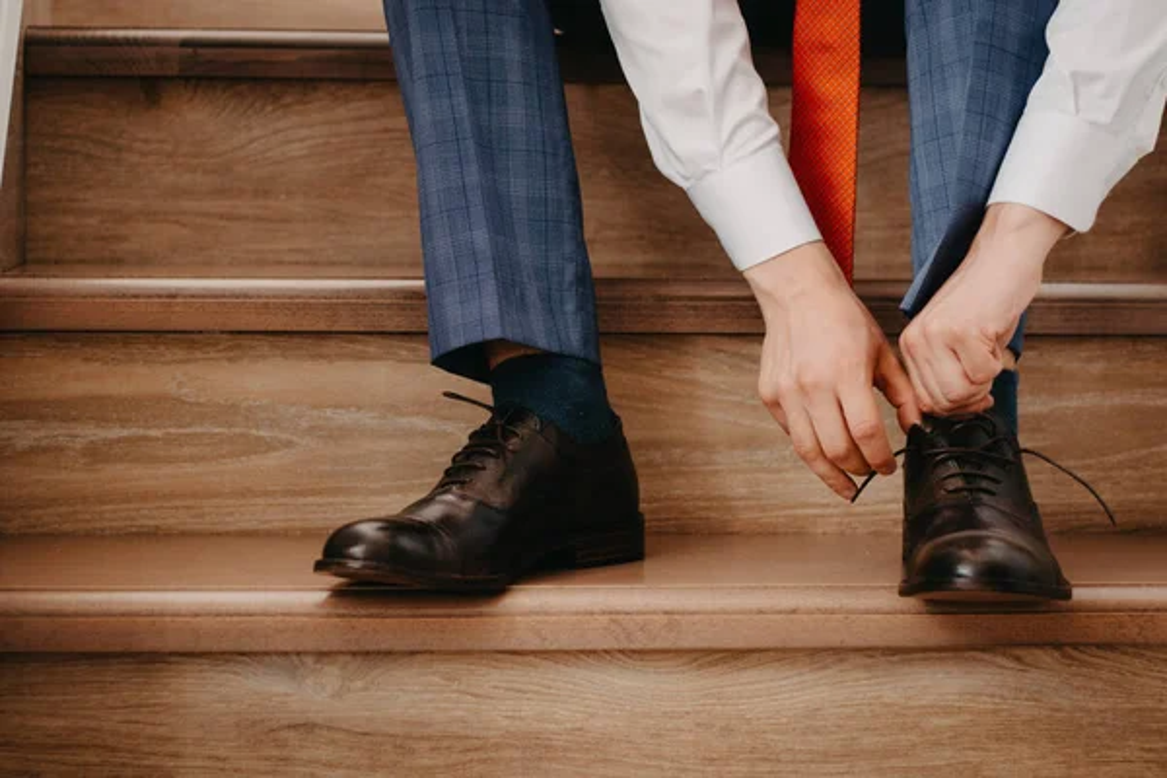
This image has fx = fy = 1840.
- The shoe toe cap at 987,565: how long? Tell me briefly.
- Roughly 0.10 m at its longest.
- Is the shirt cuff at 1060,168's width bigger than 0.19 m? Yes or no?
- no
